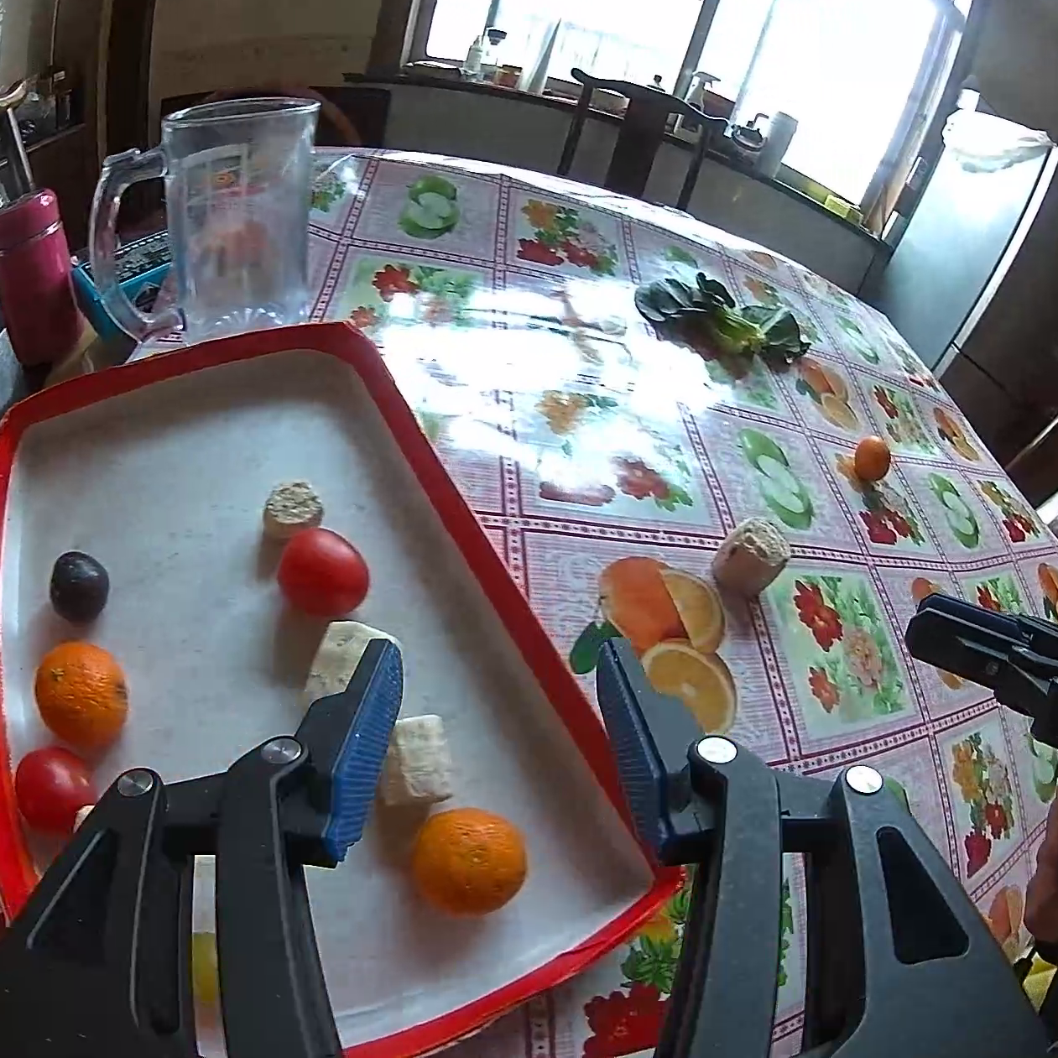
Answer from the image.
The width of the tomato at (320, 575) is 3.3 cm.
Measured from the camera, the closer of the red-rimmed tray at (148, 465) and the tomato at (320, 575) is the tomato.
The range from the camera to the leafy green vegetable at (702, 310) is 38.3 cm.
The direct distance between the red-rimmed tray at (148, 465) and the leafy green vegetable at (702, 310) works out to 40.9 cm.
